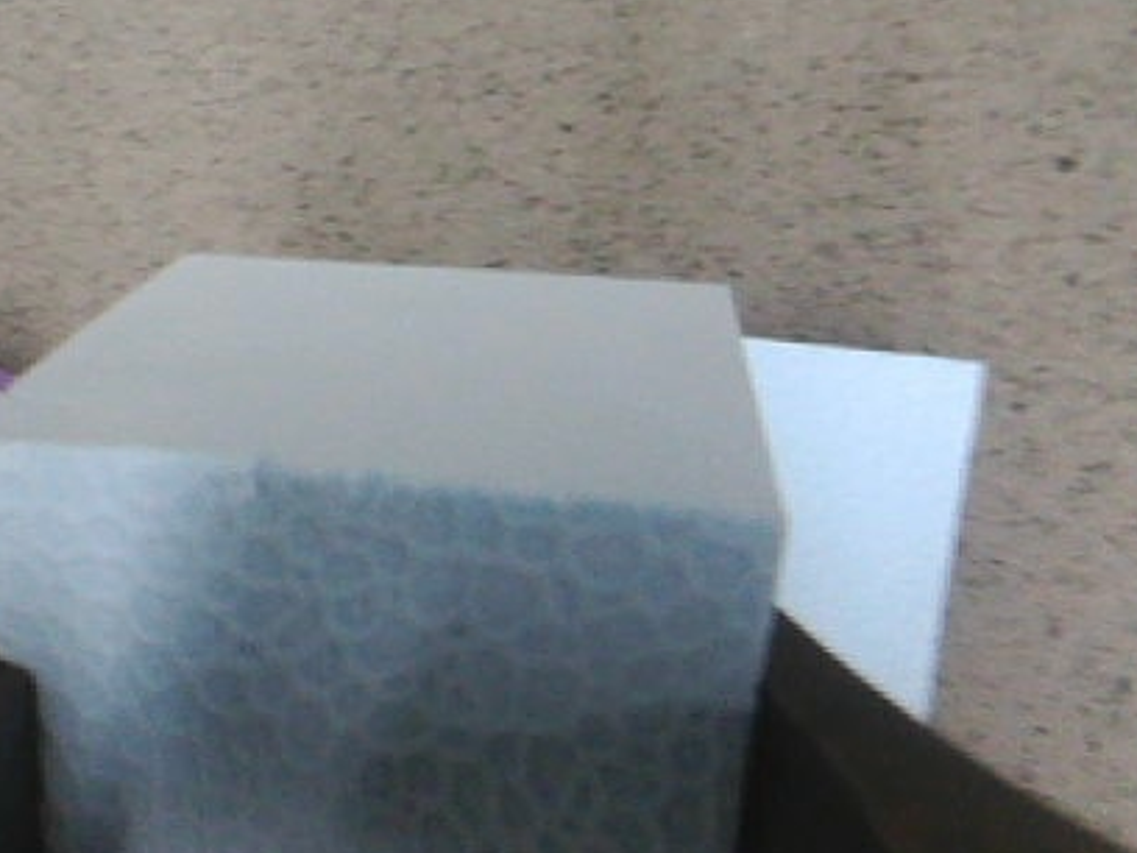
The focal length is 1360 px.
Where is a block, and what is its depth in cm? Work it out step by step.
Position in the image: (374, 564)
Opposite edges: (34, 673), (756, 673)
Size in the image = 756 - 34 = 722 px
Physical size ≈ 5.0 cm
Distance = focal length · physical size / size in the image = 1360 · 5.0 / 722 = 9.4 cm
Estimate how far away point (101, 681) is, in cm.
9.6
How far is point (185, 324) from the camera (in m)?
0.119
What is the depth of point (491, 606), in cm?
9.0
